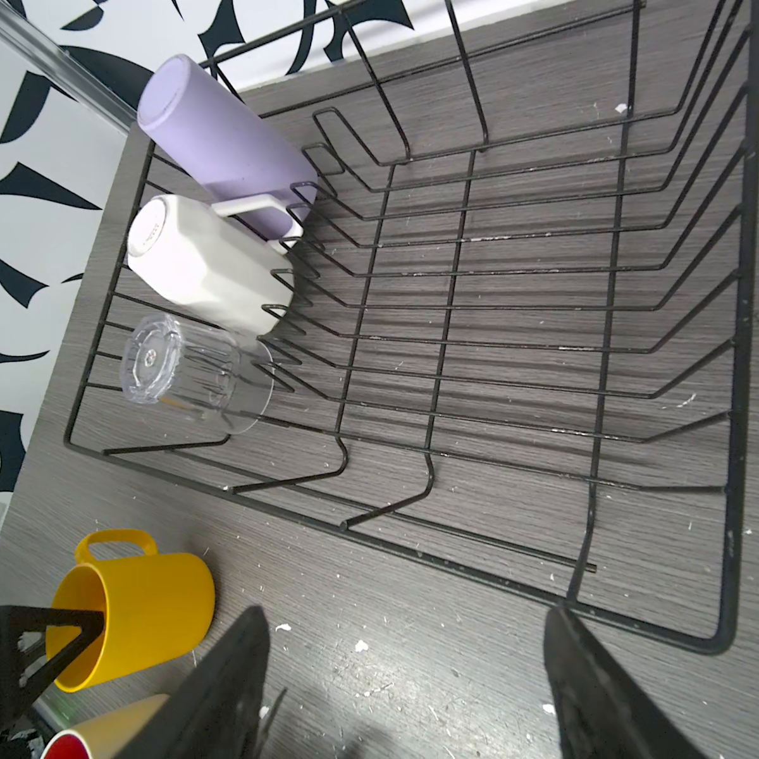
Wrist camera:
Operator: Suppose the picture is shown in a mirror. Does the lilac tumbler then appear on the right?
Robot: yes
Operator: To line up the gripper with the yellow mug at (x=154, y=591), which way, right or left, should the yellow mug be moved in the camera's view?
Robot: right
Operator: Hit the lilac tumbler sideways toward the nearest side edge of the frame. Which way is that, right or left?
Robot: left
